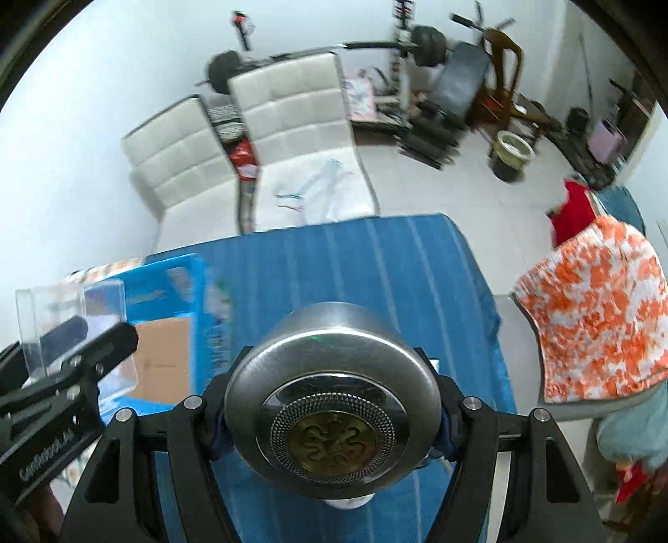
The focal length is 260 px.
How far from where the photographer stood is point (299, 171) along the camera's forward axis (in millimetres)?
902

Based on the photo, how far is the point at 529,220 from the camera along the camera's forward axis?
115.6 centimetres

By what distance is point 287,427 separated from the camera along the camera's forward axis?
0.235ft

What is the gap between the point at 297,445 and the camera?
7.2 cm

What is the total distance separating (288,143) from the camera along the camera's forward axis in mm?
885

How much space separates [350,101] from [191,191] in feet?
4.087

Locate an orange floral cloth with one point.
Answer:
[597,309]

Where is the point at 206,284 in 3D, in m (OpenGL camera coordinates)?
(-0.160, -0.001, -0.301)

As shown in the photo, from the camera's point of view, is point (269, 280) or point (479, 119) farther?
point (479, 119)

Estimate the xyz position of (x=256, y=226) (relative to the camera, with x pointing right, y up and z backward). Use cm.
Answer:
(-24.9, 19.1, -81.6)

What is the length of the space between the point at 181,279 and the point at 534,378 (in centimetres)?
82.6

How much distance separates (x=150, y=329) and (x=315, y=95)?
871 millimetres

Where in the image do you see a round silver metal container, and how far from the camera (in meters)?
(330, 401), 0.071 meters

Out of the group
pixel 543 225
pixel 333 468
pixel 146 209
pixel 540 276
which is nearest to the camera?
pixel 333 468

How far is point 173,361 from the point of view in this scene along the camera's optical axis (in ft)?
1.177

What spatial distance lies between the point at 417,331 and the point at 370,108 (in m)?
1.730

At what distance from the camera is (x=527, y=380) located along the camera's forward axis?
506 mm

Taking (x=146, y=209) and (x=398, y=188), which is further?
(x=398, y=188)

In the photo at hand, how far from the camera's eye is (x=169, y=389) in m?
0.341
